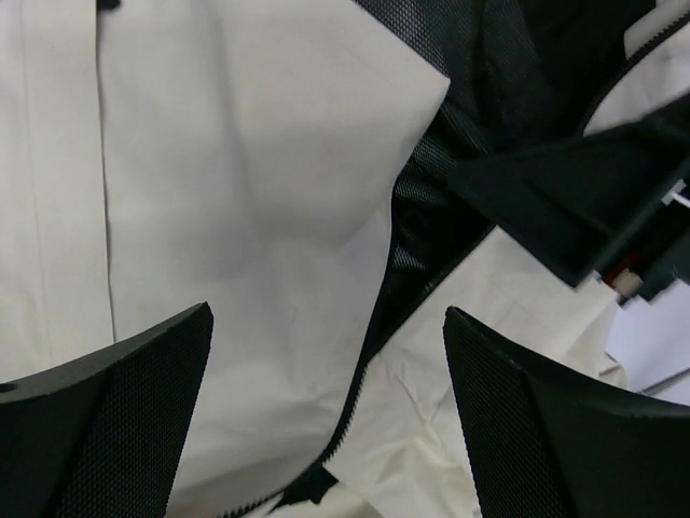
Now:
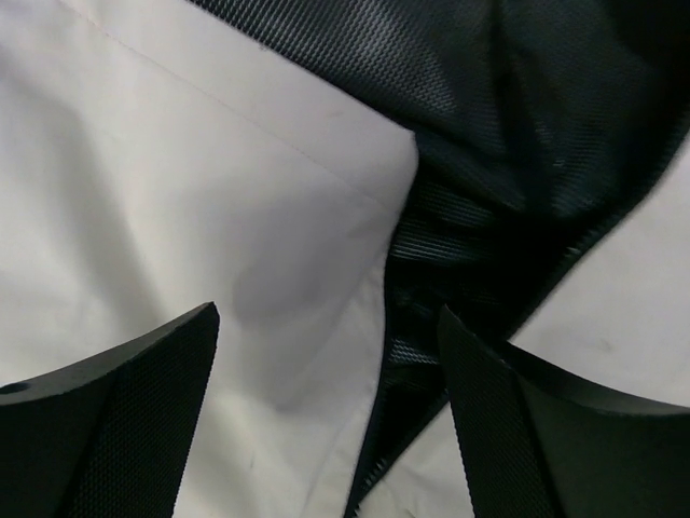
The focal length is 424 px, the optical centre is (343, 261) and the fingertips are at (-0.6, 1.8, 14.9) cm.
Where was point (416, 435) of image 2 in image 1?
[407, 318]
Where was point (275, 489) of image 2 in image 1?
[310, 341]
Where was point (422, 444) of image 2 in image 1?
[410, 323]
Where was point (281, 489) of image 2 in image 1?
[315, 341]
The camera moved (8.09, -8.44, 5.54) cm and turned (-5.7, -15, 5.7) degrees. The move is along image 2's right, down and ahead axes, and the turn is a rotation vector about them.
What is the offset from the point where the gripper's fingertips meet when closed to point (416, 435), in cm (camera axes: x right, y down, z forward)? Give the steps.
Match in image 1: (407, 318)
Lens distortion: small
With the camera's turn undone = (407, 318) rotated by (5.7, 15, -5.7) degrees = (531, 265)
Parallax in y = 265 − 435 = -170 px
Pixels from centre = 265 − 261 = 4 px
Depth = (focal length × move down − pixels from centre × move ahead) / parallax = (424 × (-8.44) − 4 × 5.54) / (-170) = (-3578.56 − 22.16) / (-170) = -3600.72 / (-170) = 21.2 cm
Right of the camera = (x − centre x) × depth / focal length = (416 − 343) × 21.2 / 424 = 3.6 cm
Down from the camera = (y − centre y) × depth / focal length = (435 − 261) × 21.2 / 424 = 8.7 cm
Offset = (right, down, depth) − fingertips = (3.6, 8.7, 21.2) − (-0.6, 1.8, 14.9) = (4.2, 6.9, 6.3) cm
Between the fingers? no
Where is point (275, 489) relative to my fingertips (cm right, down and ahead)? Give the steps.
Match in image 1: (310, 341)
Lens distortion: small
With the camera's turn undone = (310, 341) rotated by (5.7, 15, -5.7) degrees = (428, 296)
Parallax in y = 296 − 489 = -193 px
Pixels from centre = 296 − 261 = 35 px
Depth = (focal length × move down − pixels from centre × move ahead) / parallax = (424 × (-8.44) − 35 × 5.54) / (-193) = (-3578.56 − 193.9) / (-193) = -3772.46 / (-193) = 19.5 cm
Right of the camera = (x − centre x) × depth / focal length = (275 − 343) × 19.5 / 424 = -3.1 cm
Down from the camera = (y − centre y) × depth / focal length = (489 − 261) × 19.5 / 424 = 10.5 cm
Offset = (right, down, depth) − fingertips = (-3.1, 10.5, 19.5) − (-0.6, 1.8, 14.9) = (-2.5, 8.7, 4.6) cm
Between the fingers? no
